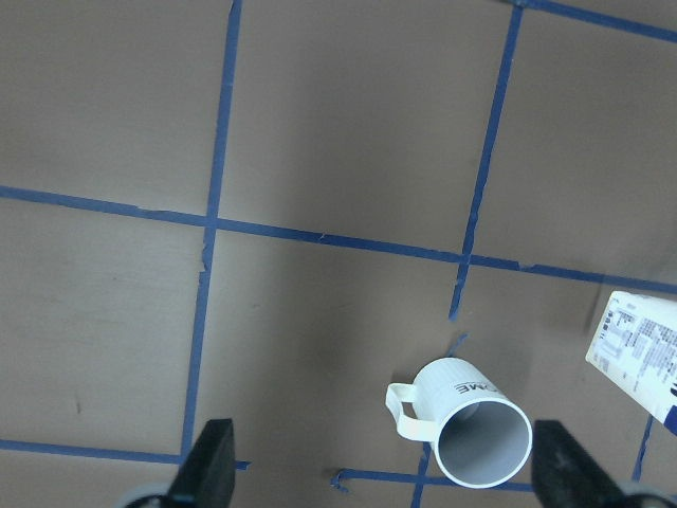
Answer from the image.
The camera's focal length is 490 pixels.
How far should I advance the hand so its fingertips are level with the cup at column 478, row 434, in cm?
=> about 29 cm
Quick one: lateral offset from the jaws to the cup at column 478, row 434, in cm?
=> 12 cm right
